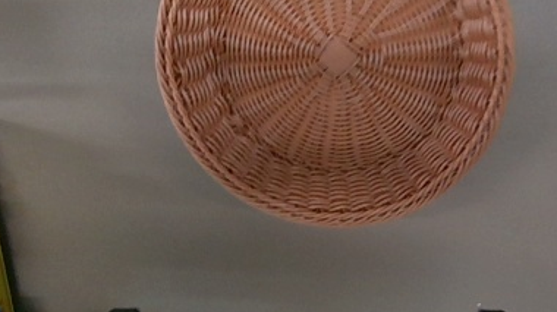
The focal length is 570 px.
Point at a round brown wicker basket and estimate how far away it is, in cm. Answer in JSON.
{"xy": [337, 40], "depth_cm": 49.9}
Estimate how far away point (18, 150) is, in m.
0.557
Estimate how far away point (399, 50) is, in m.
0.500
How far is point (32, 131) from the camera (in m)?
0.550
